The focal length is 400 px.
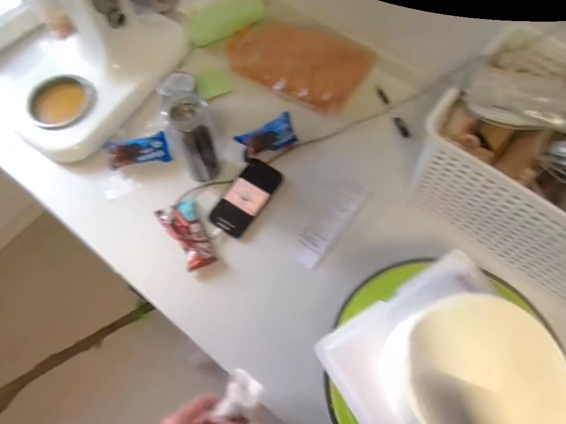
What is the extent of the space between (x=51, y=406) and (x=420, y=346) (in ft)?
4.83

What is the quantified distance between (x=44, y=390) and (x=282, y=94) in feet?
4.36

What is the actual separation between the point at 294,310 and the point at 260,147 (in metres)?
0.30

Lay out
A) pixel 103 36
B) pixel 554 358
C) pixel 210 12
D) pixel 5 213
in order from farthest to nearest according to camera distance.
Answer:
1. pixel 5 213
2. pixel 210 12
3. pixel 103 36
4. pixel 554 358

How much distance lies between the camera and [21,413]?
136.2 centimetres

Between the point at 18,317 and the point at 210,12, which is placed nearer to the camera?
the point at 210,12

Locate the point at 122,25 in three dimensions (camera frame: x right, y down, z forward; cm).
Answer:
(-30.8, -35.9, 77.1)

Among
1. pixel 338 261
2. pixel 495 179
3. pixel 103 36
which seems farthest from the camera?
pixel 103 36

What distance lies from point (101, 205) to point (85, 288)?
918mm

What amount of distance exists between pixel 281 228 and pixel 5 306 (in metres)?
1.16

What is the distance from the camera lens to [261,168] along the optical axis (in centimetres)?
74.4

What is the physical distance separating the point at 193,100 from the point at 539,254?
55.4 centimetres

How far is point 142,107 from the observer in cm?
79.9

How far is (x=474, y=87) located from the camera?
53.5 cm

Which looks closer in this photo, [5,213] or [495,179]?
[495,179]

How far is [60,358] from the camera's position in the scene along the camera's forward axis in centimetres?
141.8

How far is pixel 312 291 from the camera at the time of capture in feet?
2.24

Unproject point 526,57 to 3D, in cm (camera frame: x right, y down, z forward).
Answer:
(37.3, -23.7, 61.6)

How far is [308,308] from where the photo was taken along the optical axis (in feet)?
2.24

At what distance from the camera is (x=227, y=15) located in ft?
2.85

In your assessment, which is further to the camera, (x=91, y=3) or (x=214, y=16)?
(x=214, y=16)

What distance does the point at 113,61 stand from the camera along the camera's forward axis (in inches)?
31.52

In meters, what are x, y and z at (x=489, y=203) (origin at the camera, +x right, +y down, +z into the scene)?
(0.290, -0.012, 0.563)
